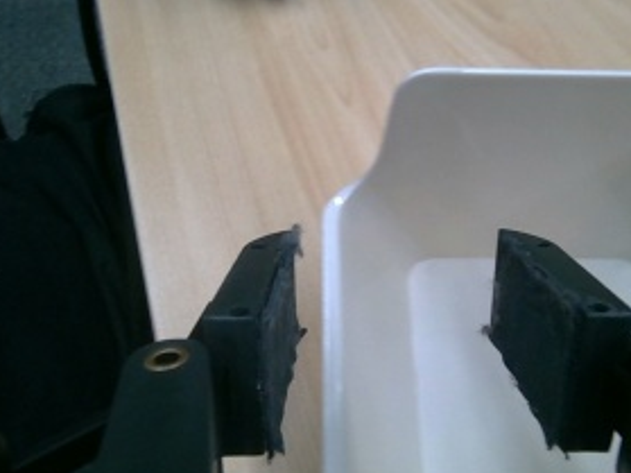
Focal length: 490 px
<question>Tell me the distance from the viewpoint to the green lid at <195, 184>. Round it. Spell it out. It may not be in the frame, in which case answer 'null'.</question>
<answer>null</answer>
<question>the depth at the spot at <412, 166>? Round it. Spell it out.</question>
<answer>seventeen centimetres</answer>
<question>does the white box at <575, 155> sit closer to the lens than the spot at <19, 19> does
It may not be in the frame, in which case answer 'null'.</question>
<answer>yes</answer>
